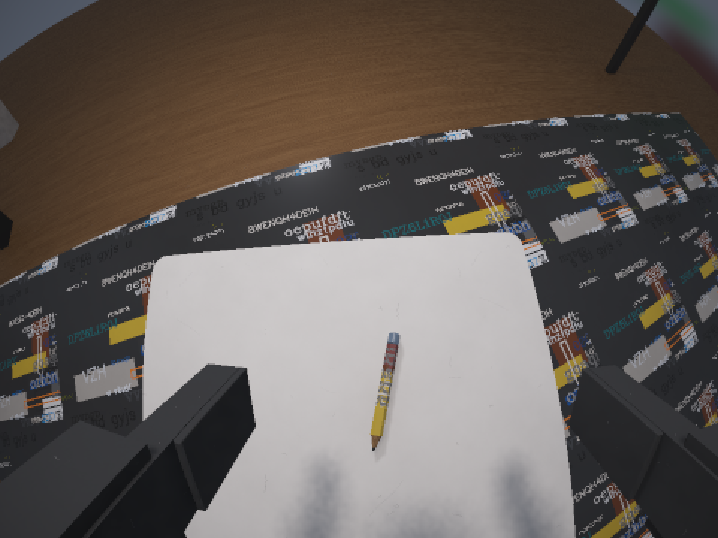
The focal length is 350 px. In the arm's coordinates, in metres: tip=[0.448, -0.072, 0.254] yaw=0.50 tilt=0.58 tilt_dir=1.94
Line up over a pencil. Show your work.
Pencil: at (385, 389)
Where the gripper would land: (380, 411)
Gap right in the picture ≈ 0.004 m
Gap up in the picture ≈ 0.018 m
Picture right, in the arm's axes = (cos(yaw), sin(yaw)) = (cos(0.50), sin(0.50)) = (0.878, 0.479)
Picture up, in the arm's axes = (-sin(yaw), cos(yaw)) = (-0.479, 0.878)
Move = gap right * picture right + gap up * picture up = 0.004 * (0.878, 0.479) + 0.018 * (-0.479, 0.878) = (-0.005, 0.018) m
New position = tip + move = (0.448, -0.072) + (-0.005, 0.018) = (0.443, -0.054) m
Length of the move = sqrt((-0.005)^2 + 0.018^2) = 0.019 m
Lined up already (within 0.02 m)? 0.019 < 0.02, so yes
